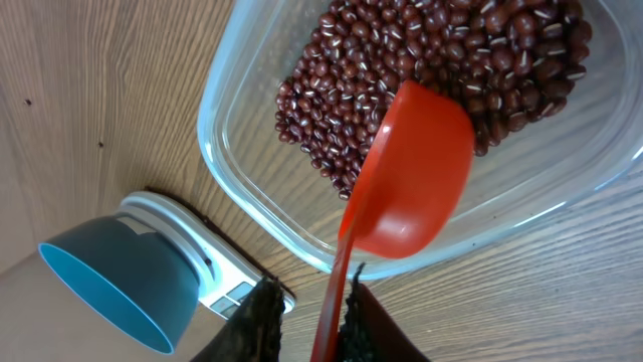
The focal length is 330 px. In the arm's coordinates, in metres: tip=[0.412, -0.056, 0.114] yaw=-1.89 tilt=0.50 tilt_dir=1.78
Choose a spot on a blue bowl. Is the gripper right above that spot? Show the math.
Blue bowl: at (117, 264)
Going straight down, the gripper lands at: (353, 234)
Gap right in the picture ≈ -0.205 m
Gap up in the picture ≈ -0.142 m
Picture right, in the arm's axes = (cos(yaw), sin(yaw)) = (cos(-1.89), sin(-1.89)) = (-0.314, -0.949)
Picture up, in the arm's axes = (-sin(yaw), cos(yaw)) = (0.949, -0.314)
Move = gap right × picture right + gap up × picture up = -0.205 × (-0.314, -0.949) + (-0.142) × (0.949, -0.314) = (-0.070, 0.239) m
New position = tip + move = (0.412, -0.056) + (-0.070, 0.239) = (0.342, 0.183) m
Distance to move = √((-0.070)² + 0.239²) = 0.249 m
Lined up (within 0.02 m)? 0.249 ≥ 0.02, so no
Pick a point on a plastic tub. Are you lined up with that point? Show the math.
Plastic tub: at (266, 162)
Going straight down, the gripper lands at: (353, 234)
Gap right in the picture ≈ -0.104 m
Gap up in the picture ≈ -0.062 m (measured parallel to the ground, though from here the point appears above the landing spot)
Picture right, in the arm's axes = (cos(yaw), sin(yaw)) = (cos(-1.89), sin(-1.89)) = (-0.314, -0.949)
Picture up, in the arm's axes = (-sin(yaw), cos(yaw)) = (0.949, -0.314)
Move = gap right × picture right + gap up × picture up = -0.104 × (-0.314, -0.949) + (-0.062) × (0.949, -0.314) = (-0.026, 0.118) m
New position = tip + move = (0.412, -0.056) + (-0.026, 0.118) = (0.386, 0.062) m
Distance to move = √((-0.026)² + 0.118²) = 0.121 m
Lined up (within 0.02 m)? 0.121 ≥ 0.02, so no
